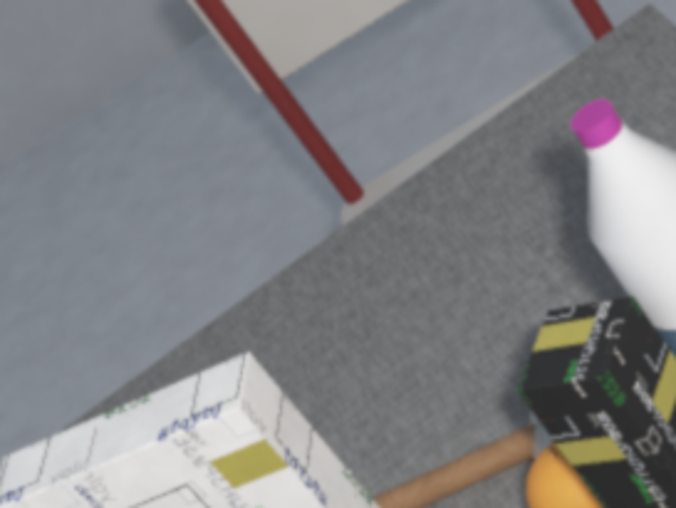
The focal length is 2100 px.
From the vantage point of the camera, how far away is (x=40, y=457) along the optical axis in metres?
1.436

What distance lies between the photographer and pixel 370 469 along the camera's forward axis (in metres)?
1.749

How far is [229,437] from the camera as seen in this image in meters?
1.360

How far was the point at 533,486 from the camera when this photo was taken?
150.7 cm

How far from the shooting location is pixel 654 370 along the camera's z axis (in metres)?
1.382

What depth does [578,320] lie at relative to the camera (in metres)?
1.388

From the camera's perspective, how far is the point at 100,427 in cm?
142.1
